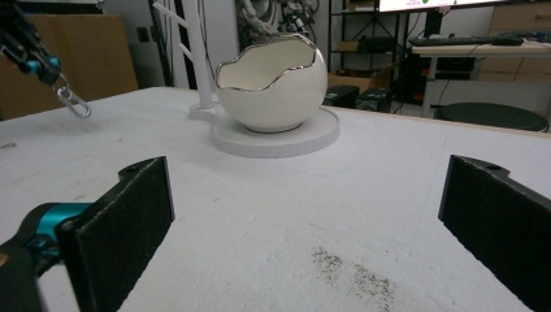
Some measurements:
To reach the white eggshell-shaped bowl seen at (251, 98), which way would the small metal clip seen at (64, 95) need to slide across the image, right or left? right
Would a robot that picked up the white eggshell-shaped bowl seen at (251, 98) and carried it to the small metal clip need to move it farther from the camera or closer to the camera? farther
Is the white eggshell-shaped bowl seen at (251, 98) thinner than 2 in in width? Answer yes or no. no
